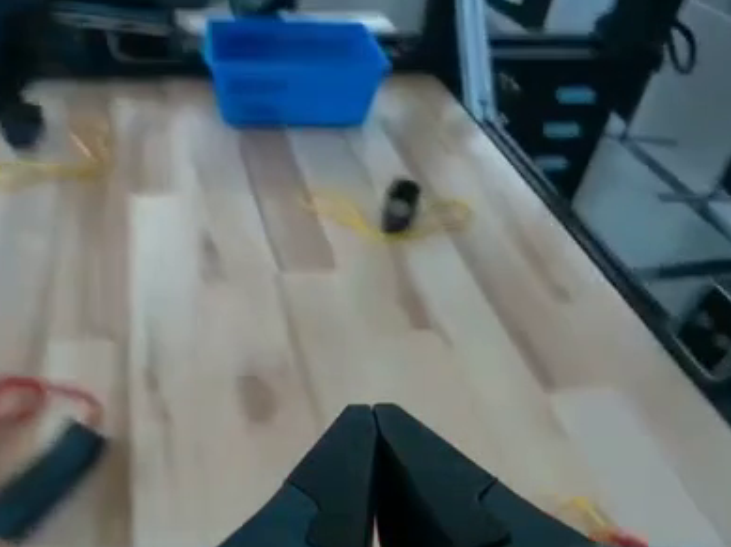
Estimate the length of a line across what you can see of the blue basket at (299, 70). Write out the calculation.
Actual size ≈ 14.4 cm
Edges: (213, 71), (388, 71)
Size in pixels = 388 - 213 = 175 px
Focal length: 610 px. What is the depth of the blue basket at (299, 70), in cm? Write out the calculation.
Distance from the camera = focal length * actual size / size in pixels = 610 * 14.4 / 175 = 50.2 cm
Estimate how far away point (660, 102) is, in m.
2.420
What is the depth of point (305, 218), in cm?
44.0
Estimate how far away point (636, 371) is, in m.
0.355
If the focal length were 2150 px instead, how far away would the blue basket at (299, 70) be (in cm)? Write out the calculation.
Distance from the camera = focal length * actual size / size in pixels = 2150 * 14.4 / 175 = 176.9 cm
